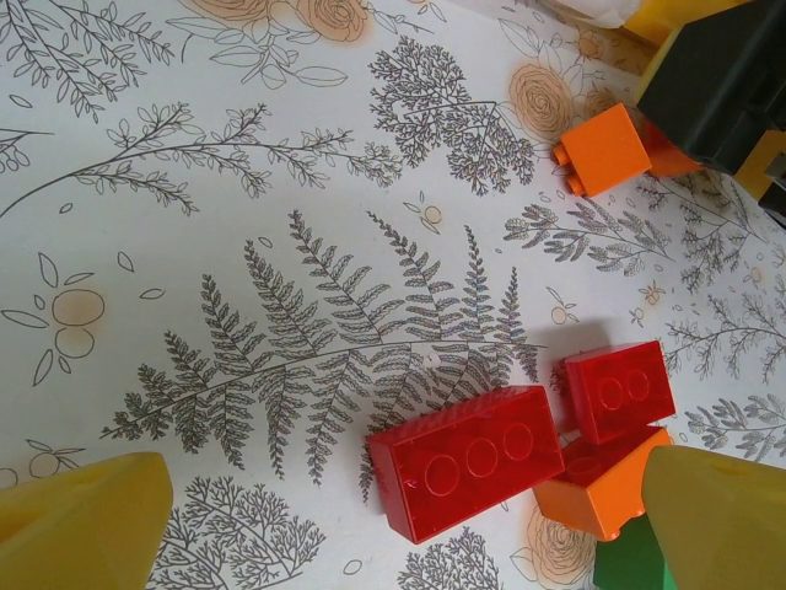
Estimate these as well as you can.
Prompt: What's the camera's distance to the orange lego near x=604, y=153? Roughly is fine.
Response: 0.21 m

Prompt: What's the camera's distance to the long red lego near x=459, y=460? Roughly is fine.
Response: 0.16 m

Prompt: What's the camera's distance to the green brick? Roughly is fine.
Response: 0.19 m

Prompt: width of the long red lego near x=459, y=460? Roughly is fine.
Response: 0.03 m

Prompt: Need to know how long the long red lego near x=459, y=460 is before moving on. Roughly is fine.
Response: 0.07 m

